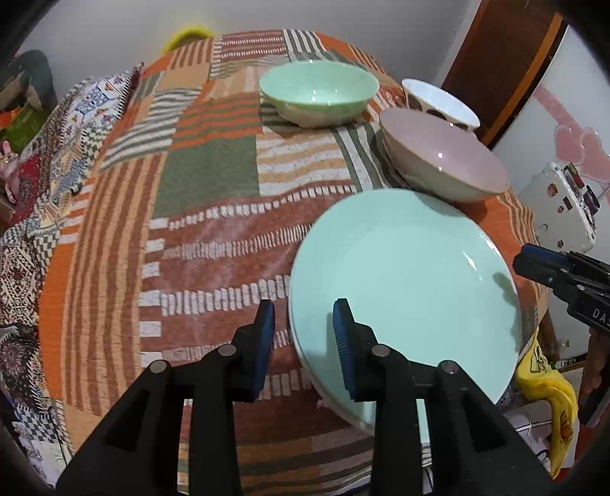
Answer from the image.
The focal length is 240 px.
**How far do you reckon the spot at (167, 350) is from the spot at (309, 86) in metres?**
~0.346 metres.

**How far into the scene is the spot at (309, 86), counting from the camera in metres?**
~0.272 metres.

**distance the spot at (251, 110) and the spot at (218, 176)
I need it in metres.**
~0.126 metres.

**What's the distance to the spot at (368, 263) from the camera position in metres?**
~0.163 metres.

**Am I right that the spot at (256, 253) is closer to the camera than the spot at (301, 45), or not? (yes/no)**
Yes.

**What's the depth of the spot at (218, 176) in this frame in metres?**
~0.210 metres.

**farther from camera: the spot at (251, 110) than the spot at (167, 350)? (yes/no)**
Yes.

